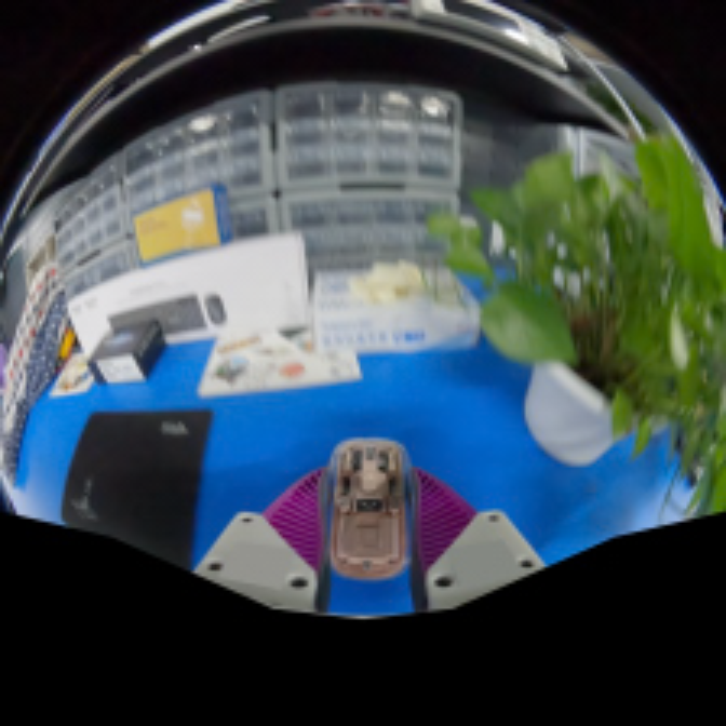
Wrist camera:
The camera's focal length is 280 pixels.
Q: Is pixel <335, 199> more in the foreground than pixel <212, 390>? Return a boolean.
A: false
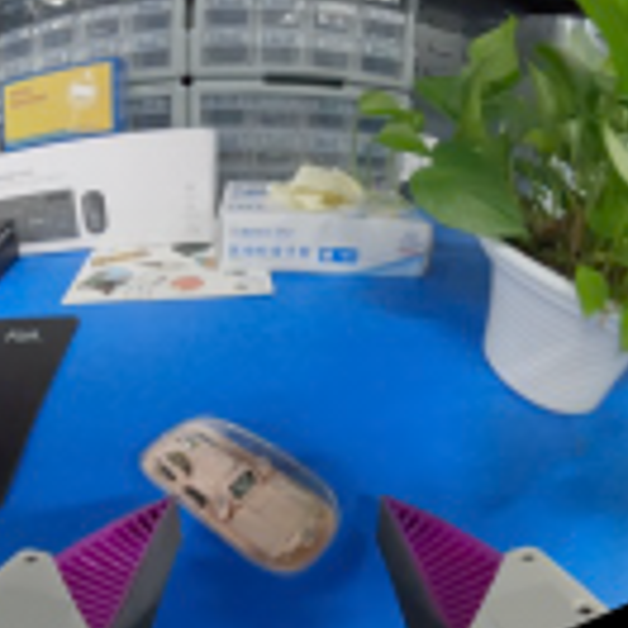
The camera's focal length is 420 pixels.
Q: Is pixel <273, 611> more in the foreground than pixel <497, 297>? Return a boolean.
A: true
